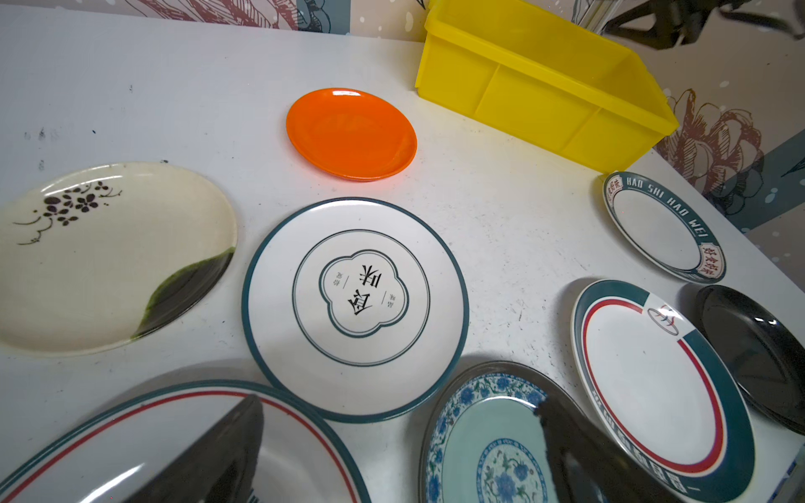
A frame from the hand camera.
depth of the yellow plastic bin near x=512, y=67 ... 37.0cm.
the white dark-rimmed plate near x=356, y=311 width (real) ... 17.8cm.
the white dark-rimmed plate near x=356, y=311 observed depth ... 23.5cm.
